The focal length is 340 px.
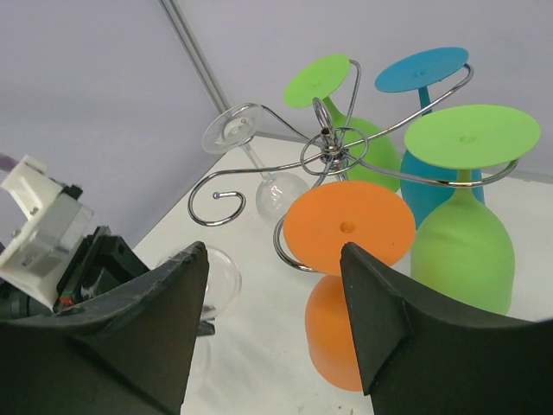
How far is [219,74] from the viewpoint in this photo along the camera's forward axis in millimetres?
905

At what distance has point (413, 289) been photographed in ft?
0.30

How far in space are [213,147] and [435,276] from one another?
225mm

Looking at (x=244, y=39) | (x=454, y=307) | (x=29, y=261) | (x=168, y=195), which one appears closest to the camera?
(x=454, y=307)

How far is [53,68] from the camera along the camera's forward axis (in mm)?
669

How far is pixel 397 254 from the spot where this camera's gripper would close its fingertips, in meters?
0.07

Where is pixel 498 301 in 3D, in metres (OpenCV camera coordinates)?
(0.178, 0.073, 0.267)

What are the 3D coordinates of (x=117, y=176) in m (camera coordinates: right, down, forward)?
(-0.397, -0.082, 0.825)

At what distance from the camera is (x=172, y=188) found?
954mm

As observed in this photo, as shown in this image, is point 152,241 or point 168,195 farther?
point 168,195

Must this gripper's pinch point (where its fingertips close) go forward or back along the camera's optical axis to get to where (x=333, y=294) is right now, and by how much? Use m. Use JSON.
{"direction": "forward", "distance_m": 0.096}

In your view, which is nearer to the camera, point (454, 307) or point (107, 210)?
point (454, 307)

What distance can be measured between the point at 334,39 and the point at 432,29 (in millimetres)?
177

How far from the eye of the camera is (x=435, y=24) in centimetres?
51.0

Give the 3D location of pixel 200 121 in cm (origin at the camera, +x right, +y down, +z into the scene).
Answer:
(-22.2, -25.5, 96.7)

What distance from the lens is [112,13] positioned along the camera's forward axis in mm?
722

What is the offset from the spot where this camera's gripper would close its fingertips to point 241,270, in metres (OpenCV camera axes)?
(-0.069, 0.099, 0.500)

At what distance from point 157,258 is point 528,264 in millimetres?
693

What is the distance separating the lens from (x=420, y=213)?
13.59 inches

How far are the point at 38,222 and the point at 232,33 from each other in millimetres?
701

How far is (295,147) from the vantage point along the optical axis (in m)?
0.86

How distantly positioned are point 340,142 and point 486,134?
0.10m

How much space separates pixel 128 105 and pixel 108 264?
2.130 ft

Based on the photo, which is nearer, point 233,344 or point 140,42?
point 233,344

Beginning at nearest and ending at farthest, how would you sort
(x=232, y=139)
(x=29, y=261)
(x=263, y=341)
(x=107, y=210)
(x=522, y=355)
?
(x=522, y=355) < (x=29, y=261) < (x=232, y=139) < (x=263, y=341) < (x=107, y=210)

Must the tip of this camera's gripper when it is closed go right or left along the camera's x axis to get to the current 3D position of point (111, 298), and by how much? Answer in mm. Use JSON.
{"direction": "left", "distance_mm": 41}

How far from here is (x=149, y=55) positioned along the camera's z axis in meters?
0.81
